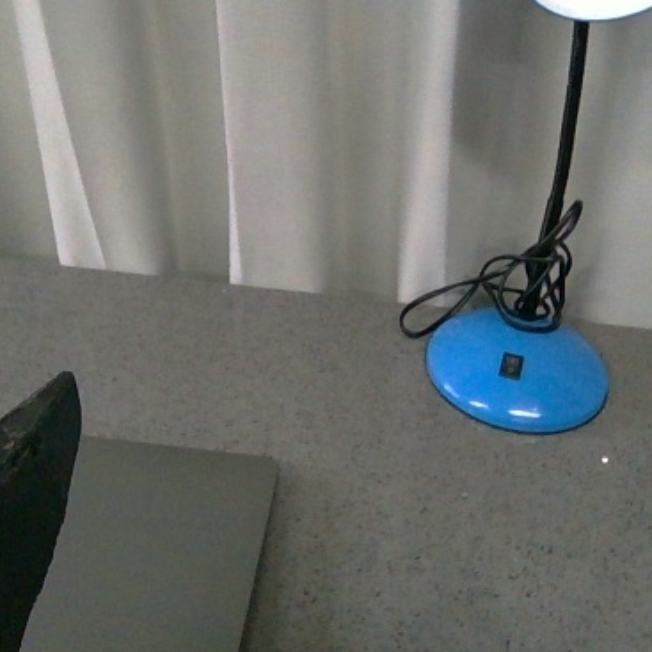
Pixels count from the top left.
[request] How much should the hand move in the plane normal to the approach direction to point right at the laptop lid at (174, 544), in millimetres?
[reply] left by 83 millimetres, down by 300 millimetres
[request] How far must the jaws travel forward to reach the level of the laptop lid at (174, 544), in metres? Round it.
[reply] about 0.19 metres
